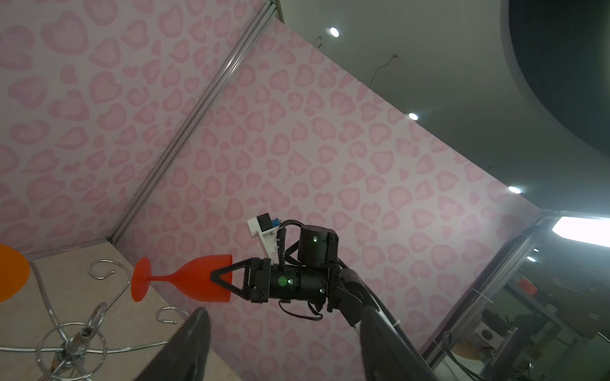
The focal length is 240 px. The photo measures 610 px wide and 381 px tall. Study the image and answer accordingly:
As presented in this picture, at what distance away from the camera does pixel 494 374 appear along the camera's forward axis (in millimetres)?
602

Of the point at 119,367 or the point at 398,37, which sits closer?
the point at 119,367

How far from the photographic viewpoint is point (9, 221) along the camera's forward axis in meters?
0.474

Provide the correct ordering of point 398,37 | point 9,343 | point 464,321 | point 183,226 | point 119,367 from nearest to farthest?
1. point 9,343
2. point 119,367
3. point 464,321
4. point 183,226
5. point 398,37

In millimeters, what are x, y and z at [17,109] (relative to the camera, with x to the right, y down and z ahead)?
(-525, -138, 379)

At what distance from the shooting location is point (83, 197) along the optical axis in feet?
2.006

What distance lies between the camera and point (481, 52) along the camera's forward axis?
5.903 ft

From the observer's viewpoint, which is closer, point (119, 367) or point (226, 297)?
point (226, 297)

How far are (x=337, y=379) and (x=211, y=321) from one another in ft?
1.480

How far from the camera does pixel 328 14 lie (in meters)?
2.322

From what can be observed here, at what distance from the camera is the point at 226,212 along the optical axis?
81.2cm

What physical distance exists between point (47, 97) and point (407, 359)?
0.662 m

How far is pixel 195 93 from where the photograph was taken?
0.745 metres

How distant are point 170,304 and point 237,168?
20.20 inches

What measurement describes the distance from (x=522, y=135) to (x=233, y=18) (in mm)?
2611

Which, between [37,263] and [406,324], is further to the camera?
[406,324]

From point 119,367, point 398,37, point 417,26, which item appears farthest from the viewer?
point 398,37

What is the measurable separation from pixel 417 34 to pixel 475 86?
0.639m

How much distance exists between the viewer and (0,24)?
0.309 m

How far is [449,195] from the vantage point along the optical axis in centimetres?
77.3

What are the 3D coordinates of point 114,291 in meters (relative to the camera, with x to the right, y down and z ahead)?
(-0.552, 0.274, 0.640)

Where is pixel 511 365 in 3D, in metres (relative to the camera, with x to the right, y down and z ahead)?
(0.453, 0.362, 0.580)

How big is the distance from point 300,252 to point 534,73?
2.330m
